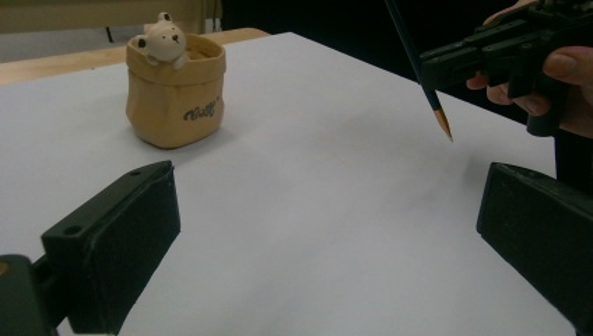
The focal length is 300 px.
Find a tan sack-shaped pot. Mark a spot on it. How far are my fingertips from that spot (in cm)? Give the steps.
Where the fingertips would meet: pixel (323, 173), depth ≈ 11.2 cm
Tan sack-shaped pot: pixel (175, 104), depth ≈ 24.0 cm
Ahead = object depth − fingertip depth = 24.0 − 11.2 = 12.8 cm
Right of the fingertips ≈ -10.6 cm
Down from the fingertips ≈ -5.3 cm
Total distance = √(ahead² + right² + down²) = √(12.8² + (-10.6)² + (-5.3)²) = 17.4 cm
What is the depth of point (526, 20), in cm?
23.7
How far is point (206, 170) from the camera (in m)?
0.255
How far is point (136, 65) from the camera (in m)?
0.227
